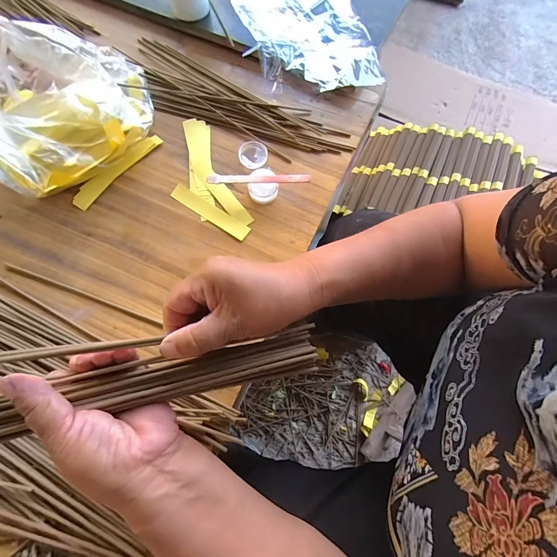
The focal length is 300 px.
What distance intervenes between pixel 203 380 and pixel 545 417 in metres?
0.195

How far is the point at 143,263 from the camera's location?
0.353 m

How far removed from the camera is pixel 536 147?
0.923 meters

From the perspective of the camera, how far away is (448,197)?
70.4 cm

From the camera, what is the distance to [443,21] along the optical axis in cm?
109.5

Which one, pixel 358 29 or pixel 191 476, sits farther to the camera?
pixel 358 29

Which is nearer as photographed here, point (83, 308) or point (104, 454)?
point (104, 454)

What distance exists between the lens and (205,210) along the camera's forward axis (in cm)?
37.6

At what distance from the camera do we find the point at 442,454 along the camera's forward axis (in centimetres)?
19.8

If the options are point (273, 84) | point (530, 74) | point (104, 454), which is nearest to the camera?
point (104, 454)

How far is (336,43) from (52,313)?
512 mm

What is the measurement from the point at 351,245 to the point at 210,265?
115 mm

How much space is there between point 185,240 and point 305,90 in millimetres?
271

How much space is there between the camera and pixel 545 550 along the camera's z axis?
0.127 meters

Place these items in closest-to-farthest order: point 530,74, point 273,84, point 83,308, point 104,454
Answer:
point 104,454 < point 83,308 < point 273,84 < point 530,74

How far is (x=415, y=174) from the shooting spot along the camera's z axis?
729mm

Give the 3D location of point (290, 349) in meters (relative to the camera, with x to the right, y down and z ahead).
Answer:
(0.009, 0.055, 0.234)

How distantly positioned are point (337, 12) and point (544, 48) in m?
1.113

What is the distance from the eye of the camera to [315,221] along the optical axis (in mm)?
374

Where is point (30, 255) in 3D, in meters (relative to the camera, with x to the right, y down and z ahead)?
(-0.289, -0.027, 0.352)

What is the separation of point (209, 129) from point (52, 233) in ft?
0.778

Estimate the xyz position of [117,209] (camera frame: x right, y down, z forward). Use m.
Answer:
(-0.199, -0.085, 0.375)

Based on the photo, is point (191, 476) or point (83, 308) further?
point (83, 308)
